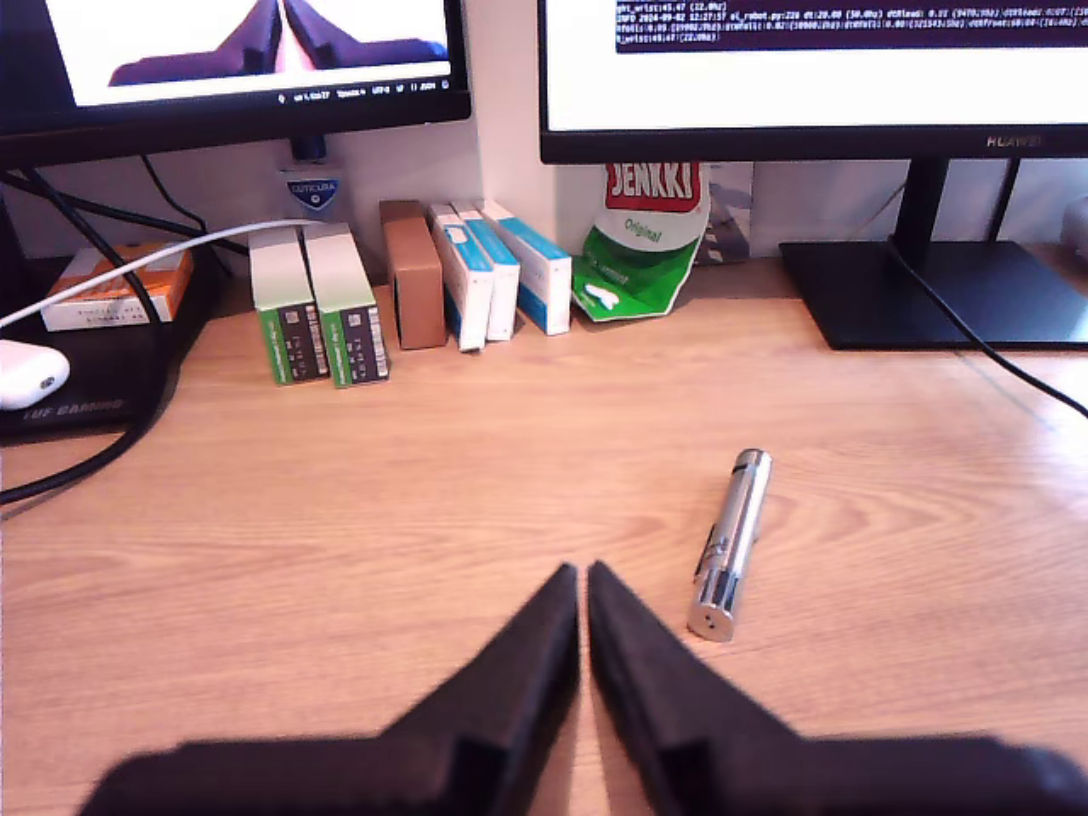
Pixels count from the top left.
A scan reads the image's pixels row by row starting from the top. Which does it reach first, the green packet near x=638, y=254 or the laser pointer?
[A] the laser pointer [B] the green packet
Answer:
[B] the green packet
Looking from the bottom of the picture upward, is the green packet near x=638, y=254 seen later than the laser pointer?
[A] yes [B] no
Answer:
[A] yes
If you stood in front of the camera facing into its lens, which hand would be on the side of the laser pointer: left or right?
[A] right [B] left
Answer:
[B] left
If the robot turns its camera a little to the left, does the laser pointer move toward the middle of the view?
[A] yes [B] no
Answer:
[B] no
